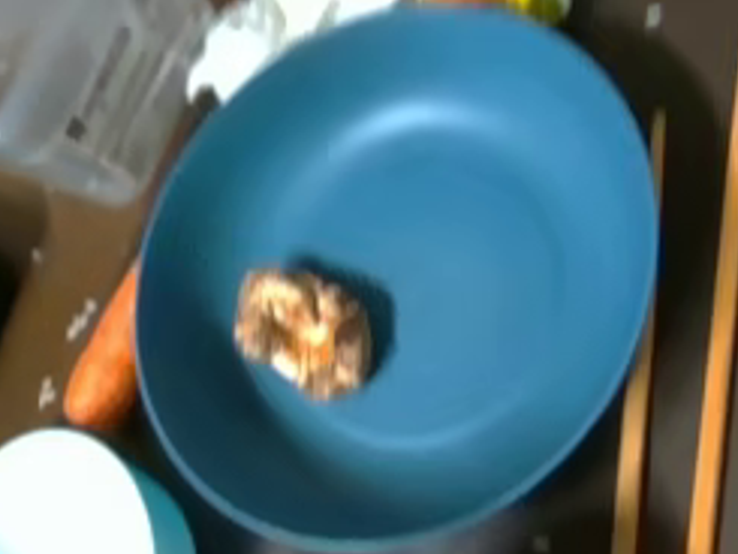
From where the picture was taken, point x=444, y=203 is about 39cm away.
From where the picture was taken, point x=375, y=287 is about 39cm away.
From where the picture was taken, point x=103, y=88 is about 43cm away.
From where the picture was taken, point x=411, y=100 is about 40cm away.
